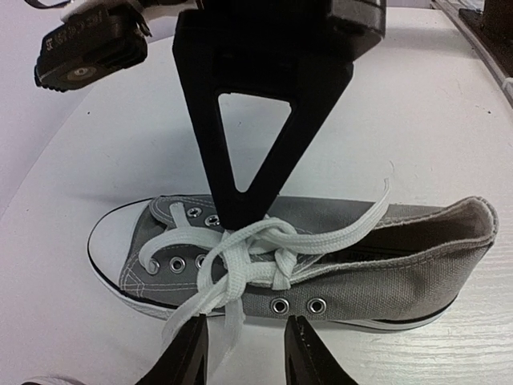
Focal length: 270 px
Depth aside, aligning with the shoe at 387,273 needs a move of 2 inches right and 0 inches up.
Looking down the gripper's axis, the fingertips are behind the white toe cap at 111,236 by 3 inches.
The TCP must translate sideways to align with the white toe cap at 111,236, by 4 inches left.
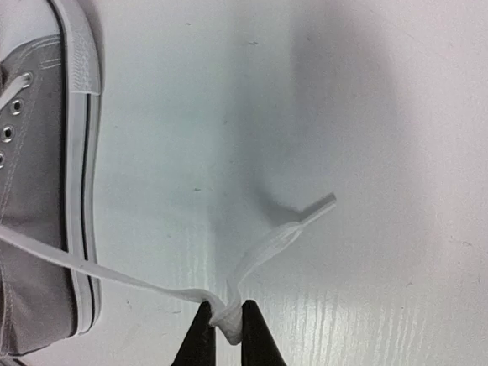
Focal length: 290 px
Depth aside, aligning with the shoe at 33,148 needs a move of 4 inches left and 1 inch up.
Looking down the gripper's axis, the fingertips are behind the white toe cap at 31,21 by 4 inches.
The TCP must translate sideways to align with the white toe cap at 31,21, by 5 inches left.
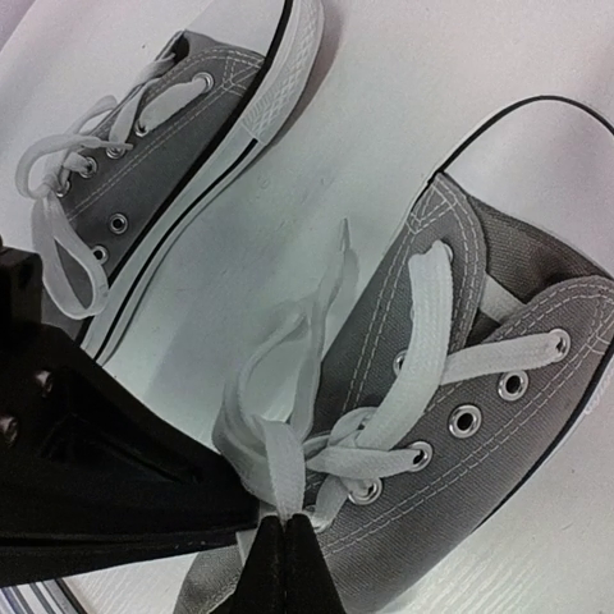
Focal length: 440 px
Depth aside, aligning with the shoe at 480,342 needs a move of 2 inches right and 1 inch up.
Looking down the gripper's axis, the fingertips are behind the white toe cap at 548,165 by 2 inches.
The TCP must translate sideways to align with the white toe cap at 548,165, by 3 inches right.
